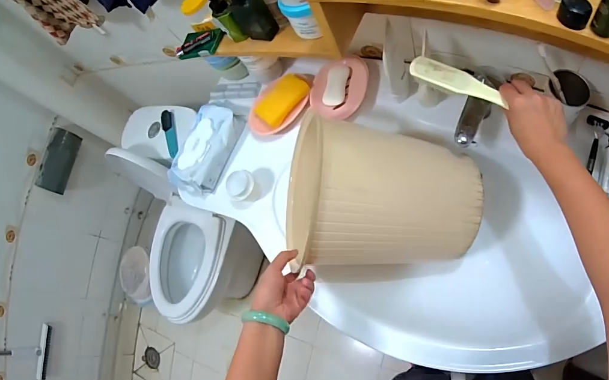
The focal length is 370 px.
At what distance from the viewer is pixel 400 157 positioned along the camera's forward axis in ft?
1.67

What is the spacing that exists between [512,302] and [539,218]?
0.603 feet

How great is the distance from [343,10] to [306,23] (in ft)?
0.21

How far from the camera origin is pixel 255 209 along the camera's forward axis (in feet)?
2.42

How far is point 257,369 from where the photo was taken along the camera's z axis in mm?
417

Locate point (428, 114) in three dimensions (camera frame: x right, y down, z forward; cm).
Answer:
(22.5, -14.8, 66.0)

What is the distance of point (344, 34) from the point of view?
0.54 meters

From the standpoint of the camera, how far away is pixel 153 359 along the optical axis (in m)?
1.81

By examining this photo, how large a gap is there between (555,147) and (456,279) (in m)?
0.36

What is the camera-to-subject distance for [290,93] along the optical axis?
0.72 metres

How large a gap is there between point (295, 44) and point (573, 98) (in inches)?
18.59

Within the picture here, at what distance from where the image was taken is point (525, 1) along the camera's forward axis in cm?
32.4

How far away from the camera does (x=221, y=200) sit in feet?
2.56

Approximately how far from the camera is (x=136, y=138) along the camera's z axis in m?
1.13

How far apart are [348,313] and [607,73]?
2.156 feet

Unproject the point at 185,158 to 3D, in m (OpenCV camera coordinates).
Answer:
(-0.260, -0.073, 0.770)

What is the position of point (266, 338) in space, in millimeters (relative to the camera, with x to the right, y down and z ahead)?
(-54, 185, 444)
